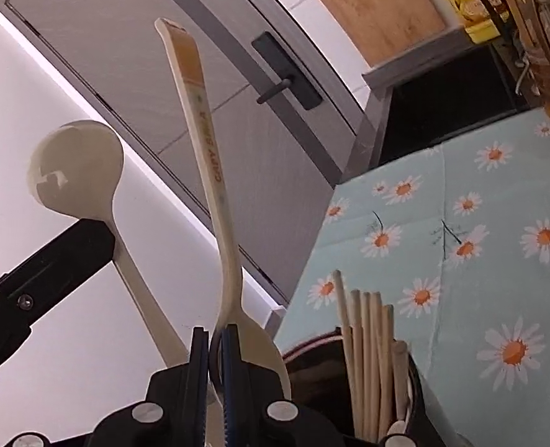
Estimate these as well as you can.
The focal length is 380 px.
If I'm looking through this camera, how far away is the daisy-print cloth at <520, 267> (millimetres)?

~322 mm

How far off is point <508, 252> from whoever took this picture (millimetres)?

~347 mm

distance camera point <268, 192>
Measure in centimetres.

~151.2 cm

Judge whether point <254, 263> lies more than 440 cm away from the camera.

no

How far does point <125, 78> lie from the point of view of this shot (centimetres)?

~132.6 cm

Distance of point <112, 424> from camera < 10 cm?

yes

